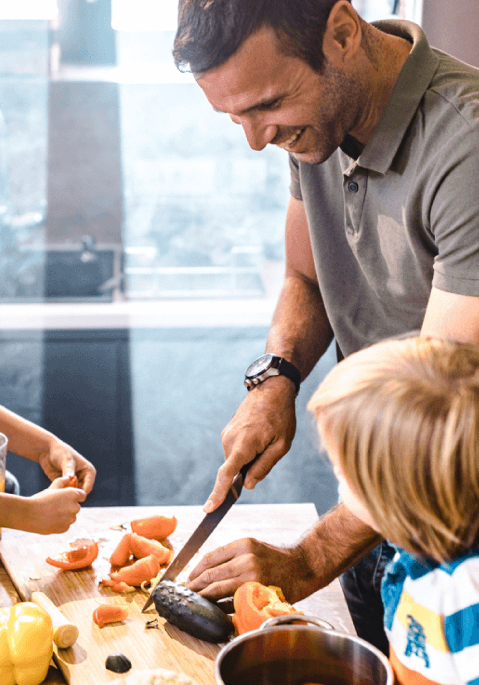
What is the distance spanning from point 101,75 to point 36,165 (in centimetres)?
38

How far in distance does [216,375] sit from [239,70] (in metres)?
1.76

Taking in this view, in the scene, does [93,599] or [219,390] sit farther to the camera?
[219,390]

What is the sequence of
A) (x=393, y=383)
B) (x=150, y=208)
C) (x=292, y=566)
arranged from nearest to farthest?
(x=393, y=383), (x=292, y=566), (x=150, y=208)

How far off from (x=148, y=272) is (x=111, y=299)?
220mm

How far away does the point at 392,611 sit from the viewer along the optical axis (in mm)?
1016

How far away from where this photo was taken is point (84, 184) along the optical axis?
3.31 meters

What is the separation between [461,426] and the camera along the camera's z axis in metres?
0.86

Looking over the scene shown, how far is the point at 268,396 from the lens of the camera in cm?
154

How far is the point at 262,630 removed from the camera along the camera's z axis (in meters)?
0.97

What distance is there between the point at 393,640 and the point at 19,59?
8.66 feet

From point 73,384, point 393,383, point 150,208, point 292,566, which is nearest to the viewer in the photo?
point 393,383

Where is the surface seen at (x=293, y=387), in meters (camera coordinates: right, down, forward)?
(0.09, 0.07, 1.59)

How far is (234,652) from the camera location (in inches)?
37.3

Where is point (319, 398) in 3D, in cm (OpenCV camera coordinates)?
(8, 6, 94)

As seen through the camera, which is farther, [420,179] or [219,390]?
[219,390]

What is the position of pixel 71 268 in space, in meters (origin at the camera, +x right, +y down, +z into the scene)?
(-0.57, -0.25, 3.27)

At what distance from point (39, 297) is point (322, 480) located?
1.13 m

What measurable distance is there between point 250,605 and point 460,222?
544mm

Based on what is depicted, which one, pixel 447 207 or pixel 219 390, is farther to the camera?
pixel 219 390

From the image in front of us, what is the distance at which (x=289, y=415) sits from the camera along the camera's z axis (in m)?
1.54

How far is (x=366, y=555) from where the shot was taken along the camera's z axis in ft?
5.00

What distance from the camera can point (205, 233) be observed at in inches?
132
